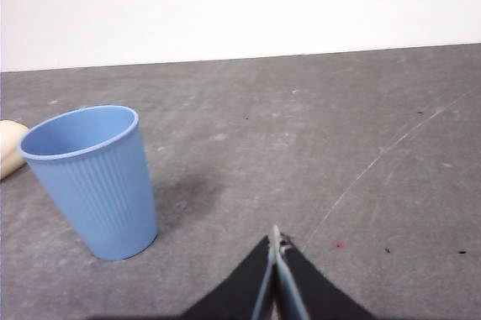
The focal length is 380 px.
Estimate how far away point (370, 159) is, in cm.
39.2
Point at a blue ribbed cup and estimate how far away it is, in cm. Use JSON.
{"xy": [85, 155], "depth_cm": 24.8}
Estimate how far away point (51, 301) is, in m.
0.28
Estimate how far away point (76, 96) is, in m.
0.66
